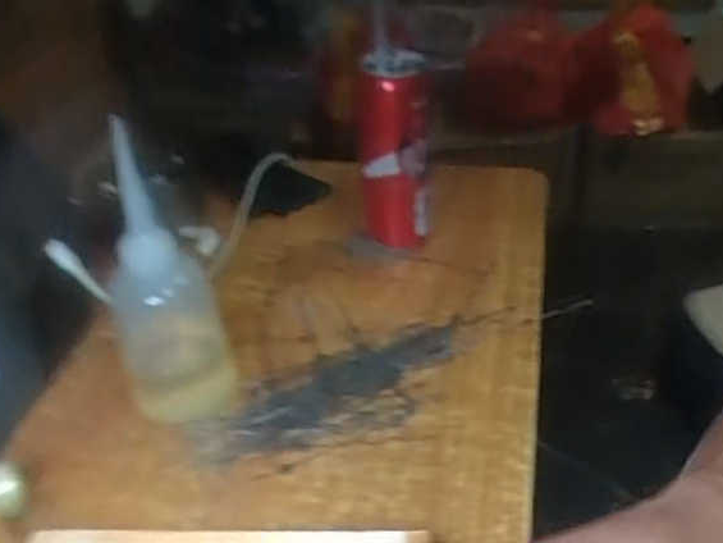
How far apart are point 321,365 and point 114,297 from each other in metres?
0.14

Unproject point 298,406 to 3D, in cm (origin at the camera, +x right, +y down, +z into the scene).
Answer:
(-3.9, 8.5, 49.3)

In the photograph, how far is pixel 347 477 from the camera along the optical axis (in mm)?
445

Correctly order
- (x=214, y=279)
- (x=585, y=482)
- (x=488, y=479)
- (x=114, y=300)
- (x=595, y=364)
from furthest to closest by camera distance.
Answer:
(x=595, y=364), (x=585, y=482), (x=214, y=279), (x=114, y=300), (x=488, y=479)

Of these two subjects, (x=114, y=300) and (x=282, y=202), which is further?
(x=282, y=202)

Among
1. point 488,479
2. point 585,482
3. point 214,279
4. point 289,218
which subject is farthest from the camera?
point 585,482

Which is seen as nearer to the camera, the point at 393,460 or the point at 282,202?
the point at 393,460

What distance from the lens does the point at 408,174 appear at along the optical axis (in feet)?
1.94

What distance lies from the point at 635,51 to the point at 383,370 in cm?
163.2

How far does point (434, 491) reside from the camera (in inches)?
17.07

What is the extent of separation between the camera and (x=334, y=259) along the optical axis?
2.039 ft

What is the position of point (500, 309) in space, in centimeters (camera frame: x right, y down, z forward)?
(10.0, 2.7, 55.9)

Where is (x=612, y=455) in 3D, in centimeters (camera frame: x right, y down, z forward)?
(46.2, 33.8, 142.4)

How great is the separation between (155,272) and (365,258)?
0.670ft

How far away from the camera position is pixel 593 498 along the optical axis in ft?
4.44

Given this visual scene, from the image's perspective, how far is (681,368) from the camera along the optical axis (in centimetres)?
150.5

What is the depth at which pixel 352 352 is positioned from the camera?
0.53m

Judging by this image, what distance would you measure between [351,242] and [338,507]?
26.4 cm

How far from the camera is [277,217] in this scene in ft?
2.27

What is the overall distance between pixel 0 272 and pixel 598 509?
1.15 meters

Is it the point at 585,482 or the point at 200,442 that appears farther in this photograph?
the point at 585,482

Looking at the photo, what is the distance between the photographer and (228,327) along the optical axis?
0.55 meters

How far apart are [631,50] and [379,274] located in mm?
1512
